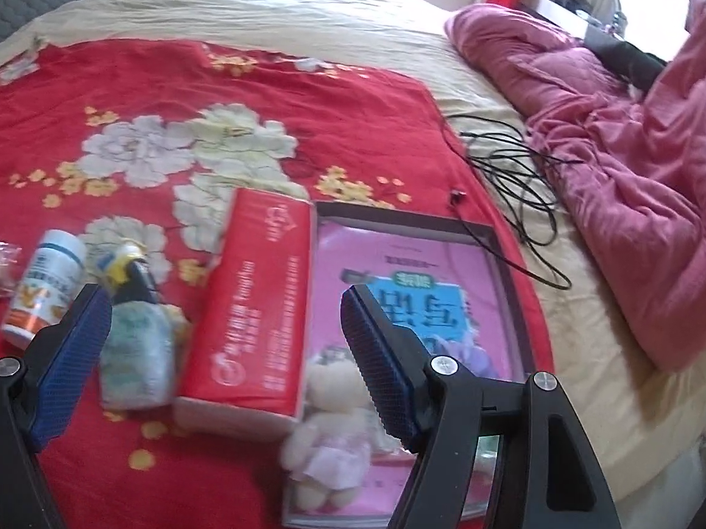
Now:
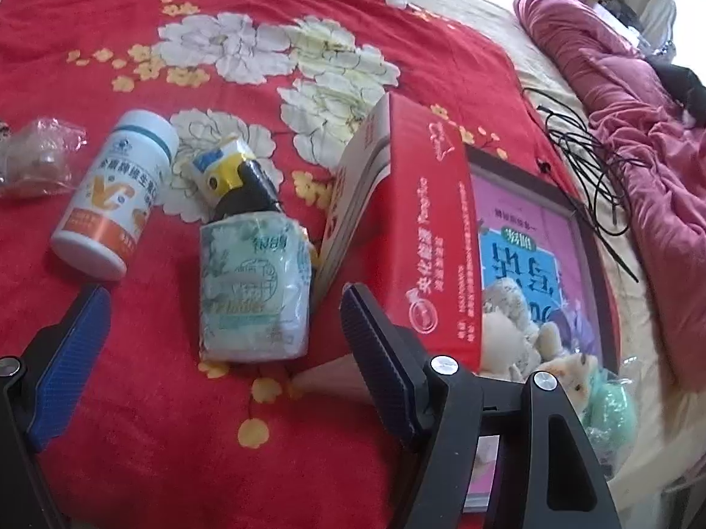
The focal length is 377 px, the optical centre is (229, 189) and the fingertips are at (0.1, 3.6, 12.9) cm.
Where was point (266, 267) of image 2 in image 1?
[135, 341]
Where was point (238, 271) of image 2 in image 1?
[119, 345]
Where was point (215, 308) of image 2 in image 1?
[108, 371]
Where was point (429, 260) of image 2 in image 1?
[241, 329]
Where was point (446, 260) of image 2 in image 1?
[261, 327]
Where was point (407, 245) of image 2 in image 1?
[222, 320]
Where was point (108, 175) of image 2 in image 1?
[32, 283]
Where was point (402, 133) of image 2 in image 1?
[238, 224]
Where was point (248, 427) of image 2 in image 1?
[137, 455]
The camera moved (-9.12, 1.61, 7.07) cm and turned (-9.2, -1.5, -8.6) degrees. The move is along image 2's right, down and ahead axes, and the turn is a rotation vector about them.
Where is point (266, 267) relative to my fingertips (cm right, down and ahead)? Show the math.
Same point in image 1: (135, 341)
Lens distortion: too large to triangulate
Estimated depth ≈ 19.2 cm
Right of the camera = (x − centre x) × depth / focal length = (266 − 229) × 19.2 / 377 = 1.9 cm
Down from the camera = (y − centre y) × depth / focal length = (267 − 189) × 19.2 / 377 = 4.0 cm
From the fingertips = (right, down, depth) − fingertips = (1.9, 4.0, 19.2) − (0.1, 3.6, 12.9) = (1.8, 0.4, 6.3) cm
Is that point where the fingertips would close? no
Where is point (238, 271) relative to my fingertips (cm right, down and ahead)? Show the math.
Same point in image 1: (119, 345)
Lens distortion: too large to triangulate
Estimated depth ≈ 19.4 cm
Right of the camera = (x − centre x) × depth / focal length = (238 − 229) × 19.4 / 377 = 0.5 cm
Down from the camera = (y − centre y) × depth / focal length = (271 − 189) × 19.4 / 377 = 4.2 cm
From the fingertips = (right, down, depth) − fingertips = (0.5, 4.2, 19.4) − (0.1, 3.6, 12.9) = (0.4, 0.6, 6.5) cm
Is that point where the fingertips would close? no
